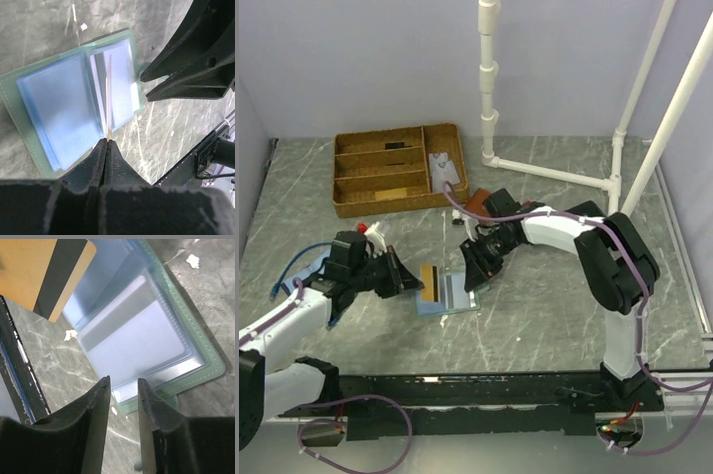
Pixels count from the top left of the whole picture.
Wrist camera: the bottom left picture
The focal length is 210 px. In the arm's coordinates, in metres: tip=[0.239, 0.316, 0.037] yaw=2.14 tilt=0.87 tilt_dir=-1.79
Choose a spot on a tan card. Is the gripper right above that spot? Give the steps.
Tan card: pixel (24, 269)
Spot straight below the gripper: (136, 375)
Offset right in the picture ~ -0.041 m
Offset up in the picture ~ 0.075 m
Picture right, in the arm's axes = (cos(yaw), sin(yaw)) = (cos(2.14), sin(2.14)) = (-0.539, 0.842)
Picture up, in the arm's axes = (-sin(yaw), cos(yaw)) = (-0.842, -0.539)
Move = offset right * picture right + offset up * picture up = -0.041 * (-0.539, 0.842) + 0.075 * (-0.842, -0.539) = (-0.041, -0.075) m
New position = tip + move = (0.239, 0.316) + (-0.041, -0.075) = (0.198, 0.241) m
Length of the move = sqrt((-0.041)**2 + (-0.075)**2) = 0.085 m
Lined up (within 0.02 m)? 0.085 >= 0.02, so no
